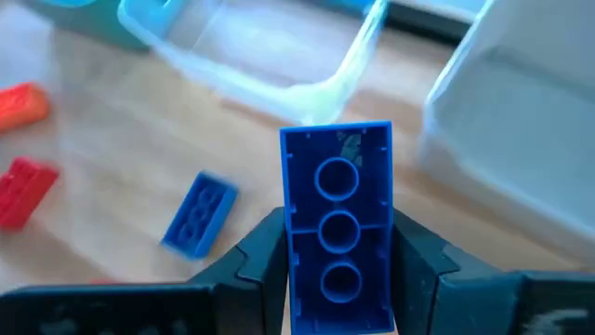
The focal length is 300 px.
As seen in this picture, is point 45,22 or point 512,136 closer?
point 512,136

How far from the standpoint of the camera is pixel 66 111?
1.047ft

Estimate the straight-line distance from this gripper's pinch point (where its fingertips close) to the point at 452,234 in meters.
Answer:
0.165

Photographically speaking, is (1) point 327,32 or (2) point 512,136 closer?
(2) point 512,136

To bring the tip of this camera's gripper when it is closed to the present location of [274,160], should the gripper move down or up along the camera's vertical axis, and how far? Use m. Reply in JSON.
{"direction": "up", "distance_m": 0.026}

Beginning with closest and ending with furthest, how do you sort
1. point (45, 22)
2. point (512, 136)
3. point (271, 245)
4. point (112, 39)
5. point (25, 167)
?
point (271, 245), point (512, 136), point (25, 167), point (112, 39), point (45, 22)

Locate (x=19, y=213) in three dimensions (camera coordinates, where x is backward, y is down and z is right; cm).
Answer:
(-27.8, 4.2, -26.5)

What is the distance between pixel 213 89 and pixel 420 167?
8.26 inches

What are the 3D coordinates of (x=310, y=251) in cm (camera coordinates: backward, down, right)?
(-9.1, 2.5, 0.2)

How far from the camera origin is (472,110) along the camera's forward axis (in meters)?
0.257

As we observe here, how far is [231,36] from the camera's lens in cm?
31.8

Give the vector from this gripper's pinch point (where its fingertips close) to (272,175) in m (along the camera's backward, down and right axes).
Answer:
(-0.157, -0.013, -0.038)

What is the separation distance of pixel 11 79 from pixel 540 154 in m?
0.544

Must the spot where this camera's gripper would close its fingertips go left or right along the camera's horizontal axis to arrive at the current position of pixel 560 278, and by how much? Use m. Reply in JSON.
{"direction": "right", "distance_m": 0.020}

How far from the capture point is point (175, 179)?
0.910 ft

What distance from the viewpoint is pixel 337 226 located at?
0.091m

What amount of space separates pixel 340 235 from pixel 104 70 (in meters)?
0.356

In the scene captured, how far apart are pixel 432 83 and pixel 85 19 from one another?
32.4cm

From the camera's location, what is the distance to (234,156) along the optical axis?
0.908ft

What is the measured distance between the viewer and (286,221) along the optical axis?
86mm

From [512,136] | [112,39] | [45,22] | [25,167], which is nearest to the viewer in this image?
[512,136]

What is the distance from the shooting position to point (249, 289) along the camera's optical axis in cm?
5.6

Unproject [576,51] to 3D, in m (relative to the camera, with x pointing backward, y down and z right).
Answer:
(-0.220, -0.086, 0.201)

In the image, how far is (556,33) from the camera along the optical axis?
0.218 metres

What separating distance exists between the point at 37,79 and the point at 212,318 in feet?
1.424

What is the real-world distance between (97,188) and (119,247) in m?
0.064

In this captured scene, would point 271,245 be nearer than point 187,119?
Yes
